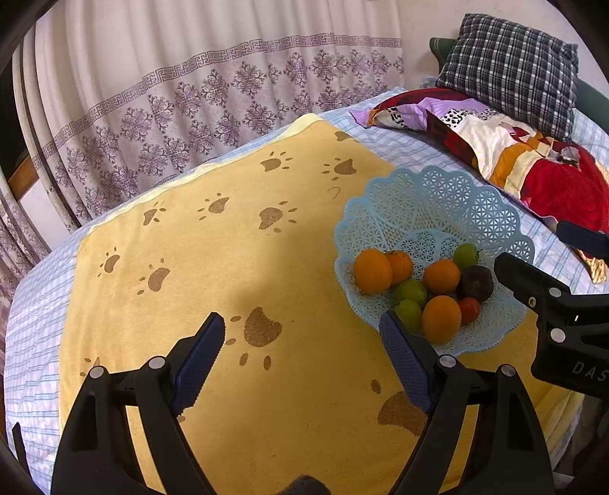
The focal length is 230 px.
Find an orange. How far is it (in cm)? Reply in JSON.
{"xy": [373, 275], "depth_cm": 19.7}
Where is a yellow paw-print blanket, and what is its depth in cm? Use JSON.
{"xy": [303, 392], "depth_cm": 17.7}
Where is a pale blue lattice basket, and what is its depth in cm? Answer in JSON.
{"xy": [423, 213], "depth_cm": 26.3}
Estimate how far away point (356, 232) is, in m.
0.245
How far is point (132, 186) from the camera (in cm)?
63.4
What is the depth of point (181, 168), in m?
0.699
